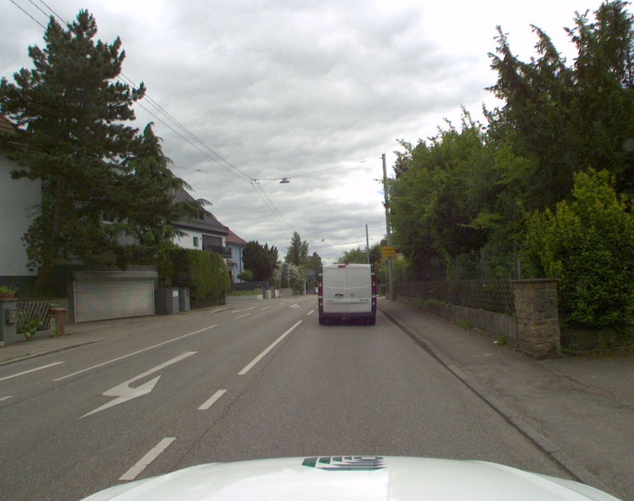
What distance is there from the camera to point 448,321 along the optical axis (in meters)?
13.8

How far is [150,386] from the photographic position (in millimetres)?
7221

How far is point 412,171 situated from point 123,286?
49.6ft

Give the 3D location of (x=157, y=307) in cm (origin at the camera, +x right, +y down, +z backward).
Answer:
(-849, 305, -2675)

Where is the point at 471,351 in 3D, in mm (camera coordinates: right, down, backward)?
(2825, 1829, -8873)

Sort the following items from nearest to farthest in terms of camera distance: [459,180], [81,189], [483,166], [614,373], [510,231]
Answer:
[614,373] < [510,231] < [483,166] < [459,180] < [81,189]

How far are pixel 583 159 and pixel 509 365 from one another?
19.4 ft

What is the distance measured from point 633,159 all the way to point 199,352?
30.5 ft

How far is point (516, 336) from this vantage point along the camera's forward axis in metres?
8.66

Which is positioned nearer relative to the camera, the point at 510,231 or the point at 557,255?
the point at 557,255

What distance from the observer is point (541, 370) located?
709cm

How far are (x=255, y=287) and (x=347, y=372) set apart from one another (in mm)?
46888

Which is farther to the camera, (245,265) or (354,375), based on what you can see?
(245,265)

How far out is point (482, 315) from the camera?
1082 cm

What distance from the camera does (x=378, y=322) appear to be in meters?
16.2

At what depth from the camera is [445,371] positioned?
7647 millimetres

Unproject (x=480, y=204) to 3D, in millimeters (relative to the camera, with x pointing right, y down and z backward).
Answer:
(4596, -1272, -13801)

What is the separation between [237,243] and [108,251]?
46.9 metres

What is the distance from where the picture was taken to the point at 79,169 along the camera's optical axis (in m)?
19.9

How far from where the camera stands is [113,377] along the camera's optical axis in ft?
26.4

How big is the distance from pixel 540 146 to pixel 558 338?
4.15m

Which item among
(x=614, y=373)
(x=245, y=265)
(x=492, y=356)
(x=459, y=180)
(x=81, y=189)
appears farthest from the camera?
(x=245, y=265)
